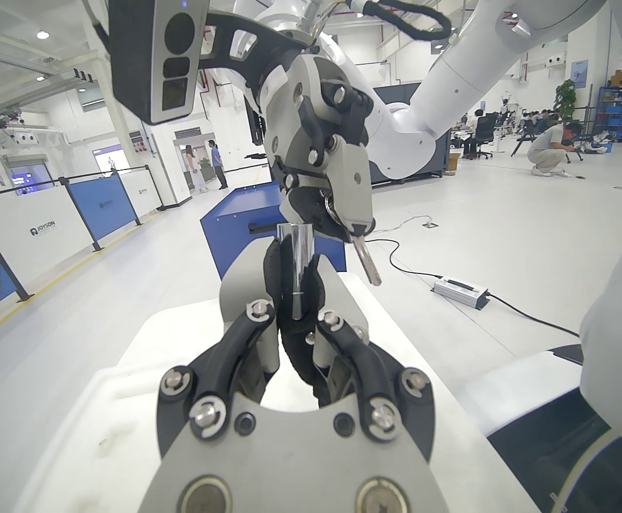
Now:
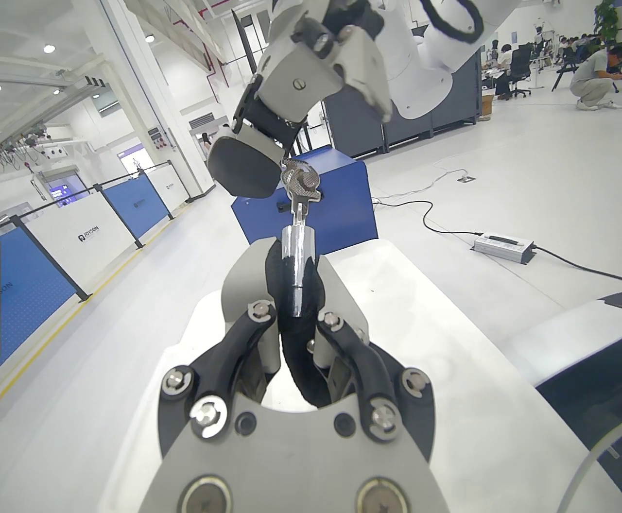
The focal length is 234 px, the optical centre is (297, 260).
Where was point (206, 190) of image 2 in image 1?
[181, 200]
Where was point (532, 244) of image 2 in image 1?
[486, 291]
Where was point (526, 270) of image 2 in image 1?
[480, 316]
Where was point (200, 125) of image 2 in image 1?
[186, 137]
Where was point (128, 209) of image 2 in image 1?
[92, 208]
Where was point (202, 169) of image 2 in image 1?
[180, 179]
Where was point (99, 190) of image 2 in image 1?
[65, 184]
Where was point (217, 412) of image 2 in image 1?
on the gripper
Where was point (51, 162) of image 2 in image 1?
[20, 147]
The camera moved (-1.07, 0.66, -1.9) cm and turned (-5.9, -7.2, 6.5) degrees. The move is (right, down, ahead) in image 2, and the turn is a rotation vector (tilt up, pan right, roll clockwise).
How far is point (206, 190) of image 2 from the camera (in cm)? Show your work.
In image 1: (181, 200)
Lens distortion: small
Without the rotation = (181, 200) rotated by (5.9, 7.2, -6.5) degrees = (206, 189)
Disparity in y = 189 - 190 = -1 px, too small to triangulate
Depth ≈ 644.7 cm
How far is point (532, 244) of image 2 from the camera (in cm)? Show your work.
In image 1: (486, 291)
Lens distortion: too large to triangulate
Depth ≈ 115.6 cm
